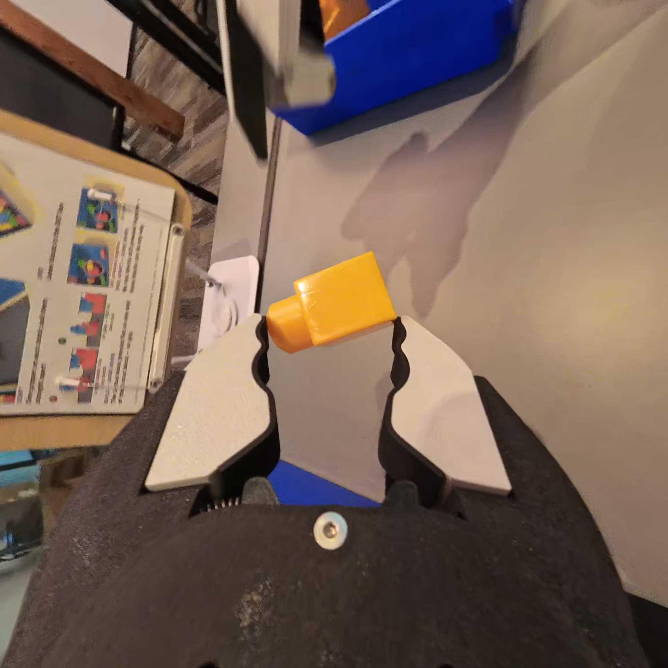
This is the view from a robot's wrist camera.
1. I need to know if the spot at pixel (436, 480) is closer than 0.1 m to the camera.
a: No
b: Yes
b: Yes
2. Looking at this photo, is the spot at pixel (291, 409) farther from the camera than the spot at pixel (143, 51)?
a: Yes
b: No
b: No
3. Tell me the distance between the spot at pixel (436, 480) and the spot at pixel (324, 333).
a: 0.153 m
b: 0.681 m
c: 0.072 m
d: 0.323 m
c: 0.072 m
4. The spot at pixel (110, 422) and the spot at pixel (324, 333): which of them is farther from the lens?
a: the spot at pixel (110, 422)
b: the spot at pixel (324, 333)
a: the spot at pixel (110, 422)
5. Is the spot at pixel (505, 356) nearer the camera than the spot at pixel (159, 277) is?
a: No
b: Yes
b: Yes
